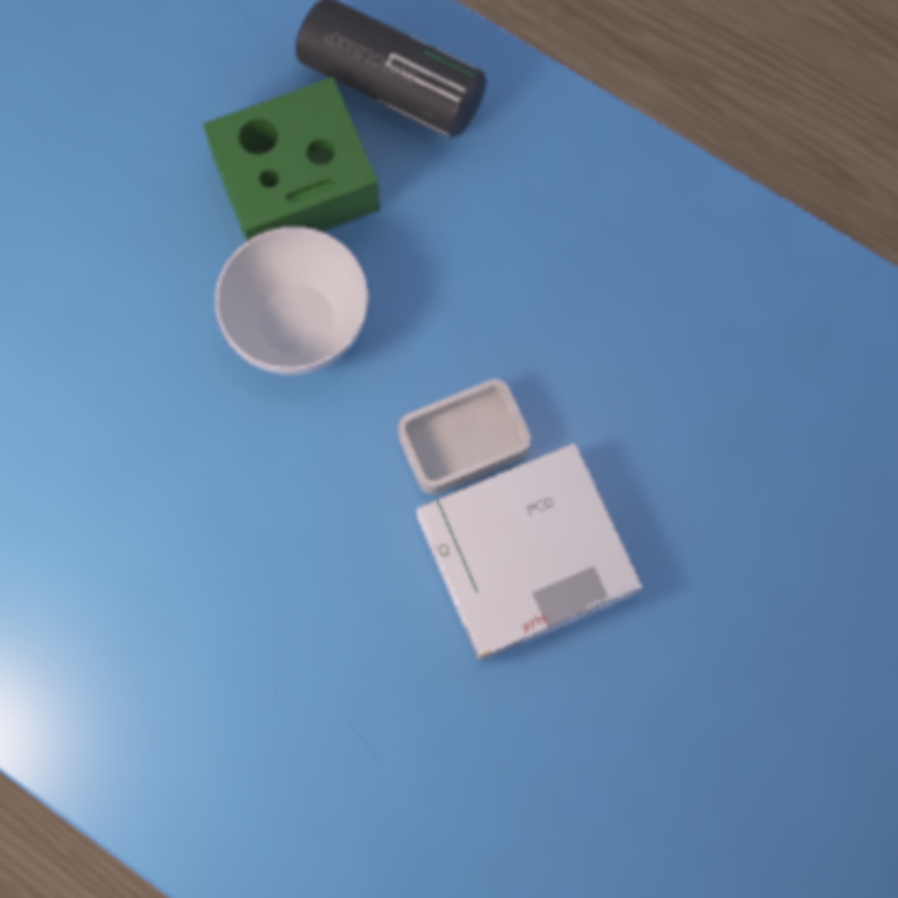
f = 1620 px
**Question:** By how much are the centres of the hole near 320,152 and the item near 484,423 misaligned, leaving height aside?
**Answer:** about 217 mm

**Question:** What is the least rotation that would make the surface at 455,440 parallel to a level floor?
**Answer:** about 0 degrees

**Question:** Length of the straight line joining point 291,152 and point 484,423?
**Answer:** about 230 mm

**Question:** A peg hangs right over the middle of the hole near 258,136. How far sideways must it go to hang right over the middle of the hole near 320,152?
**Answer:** about 45 mm

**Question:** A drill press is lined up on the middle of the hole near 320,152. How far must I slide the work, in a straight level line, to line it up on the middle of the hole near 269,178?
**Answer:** about 40 mm

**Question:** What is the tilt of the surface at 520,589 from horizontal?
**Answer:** about 0 degrees

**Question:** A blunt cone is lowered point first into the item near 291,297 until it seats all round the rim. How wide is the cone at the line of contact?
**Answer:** about 99 mm

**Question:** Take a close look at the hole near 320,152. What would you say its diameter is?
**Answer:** about 20 mm

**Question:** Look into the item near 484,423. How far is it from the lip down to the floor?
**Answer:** about 18 mm

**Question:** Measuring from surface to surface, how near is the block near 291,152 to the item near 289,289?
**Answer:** about 5 mm

